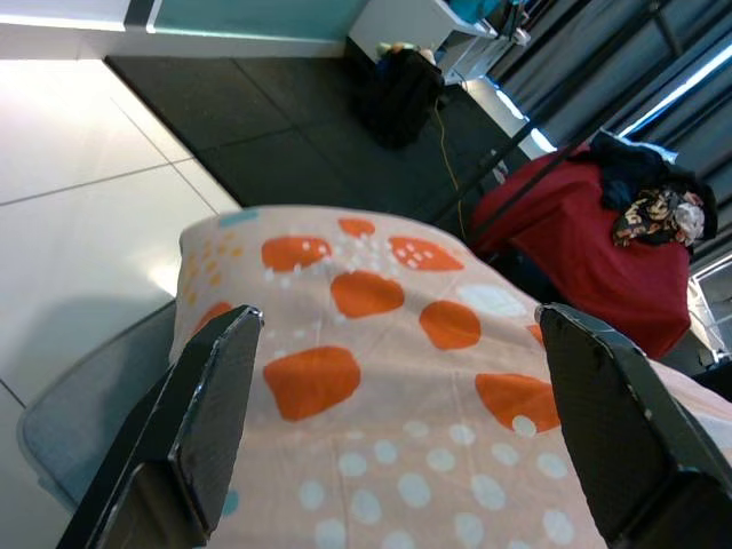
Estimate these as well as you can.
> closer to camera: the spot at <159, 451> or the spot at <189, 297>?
The spot at <159, 451>
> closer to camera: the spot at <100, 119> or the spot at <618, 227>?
The spot at <100, 119>
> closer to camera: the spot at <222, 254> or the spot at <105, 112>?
The spot at <222, 254>
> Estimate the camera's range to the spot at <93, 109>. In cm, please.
112.6cm
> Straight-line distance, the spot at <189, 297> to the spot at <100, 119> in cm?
89.7cm
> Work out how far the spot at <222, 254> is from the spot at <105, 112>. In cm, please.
91.7cm
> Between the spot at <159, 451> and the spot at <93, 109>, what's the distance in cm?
129.9cm
